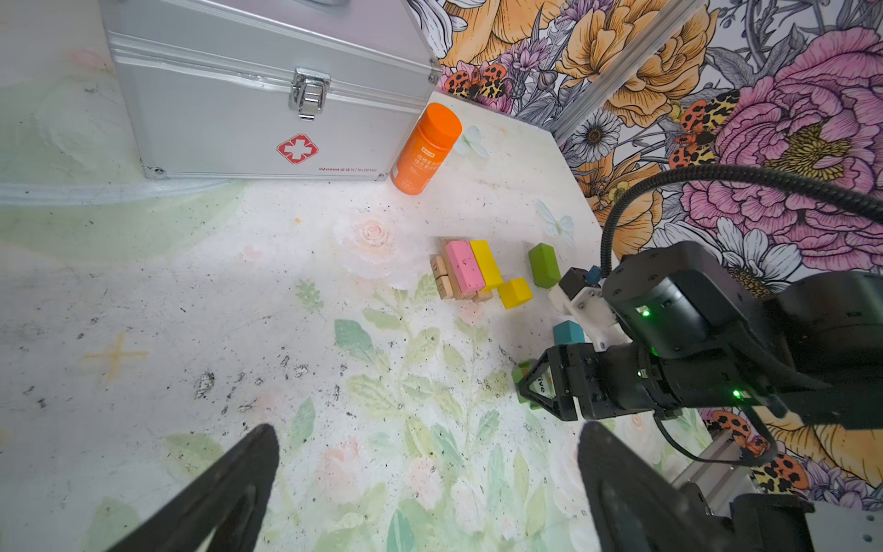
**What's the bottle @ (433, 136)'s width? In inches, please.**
1.9 in

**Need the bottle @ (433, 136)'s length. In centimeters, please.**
11.6 cm

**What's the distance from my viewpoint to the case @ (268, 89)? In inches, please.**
10.2 in

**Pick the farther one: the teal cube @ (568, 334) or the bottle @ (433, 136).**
The teal cube

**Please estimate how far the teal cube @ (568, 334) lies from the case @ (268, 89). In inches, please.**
17.4 in

